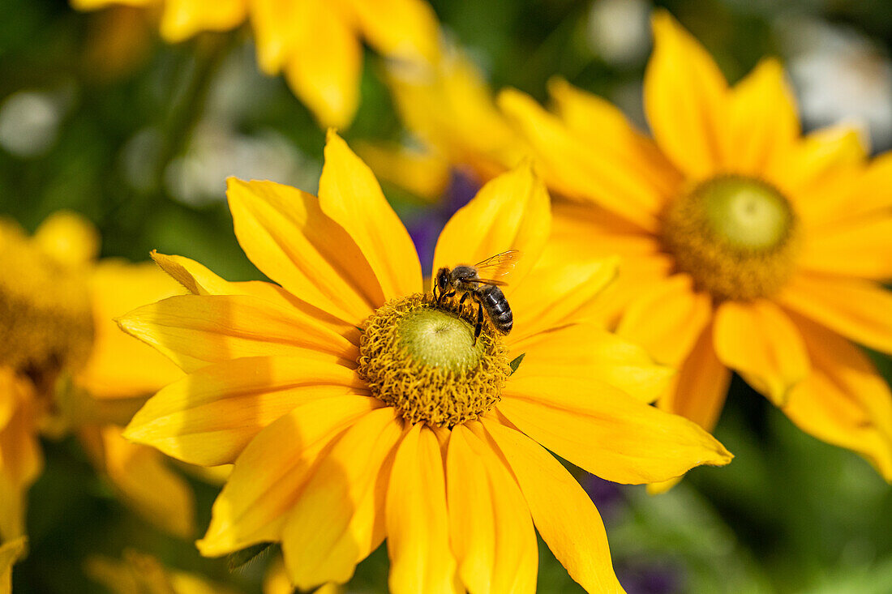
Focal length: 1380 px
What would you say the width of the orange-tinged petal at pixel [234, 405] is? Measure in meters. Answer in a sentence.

It's about 0.013m across.

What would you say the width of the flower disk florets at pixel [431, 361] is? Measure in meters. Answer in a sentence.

It's about 0.023m across.

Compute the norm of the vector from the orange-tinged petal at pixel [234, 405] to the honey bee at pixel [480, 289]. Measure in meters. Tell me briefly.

Around 0.046m, point to point.

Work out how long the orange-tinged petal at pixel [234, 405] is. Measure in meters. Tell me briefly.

Somewhere around 0.033m.

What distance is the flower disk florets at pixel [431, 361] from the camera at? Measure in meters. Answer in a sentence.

The depth is 0.210m.

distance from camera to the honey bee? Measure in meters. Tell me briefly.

0.220m or so.

